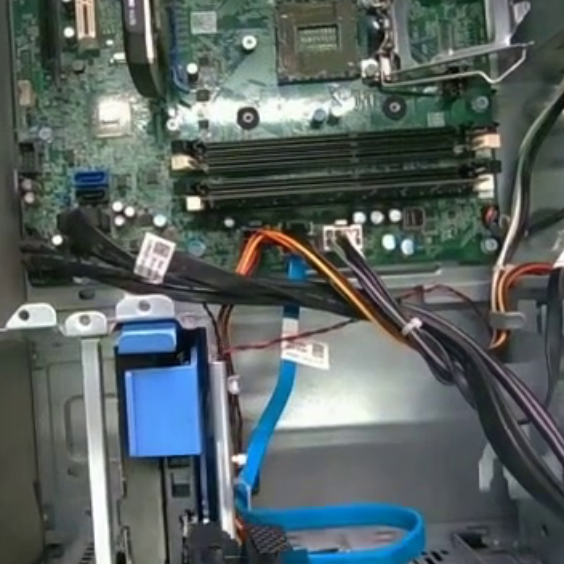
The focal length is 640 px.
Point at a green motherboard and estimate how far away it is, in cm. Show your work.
Location: (269, 125)
Endpoints: (16, 91), (491, 91)
Size in pixels = 491 - 16 = 475 px
Actual size ~ 24.5 cm
Distance from the camera = focal length * actual size / size in pixels = 640 * 24.5 / 475 = 33.0 cm
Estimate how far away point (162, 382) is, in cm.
18.9
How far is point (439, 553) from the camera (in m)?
0.328
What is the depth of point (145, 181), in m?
0.330
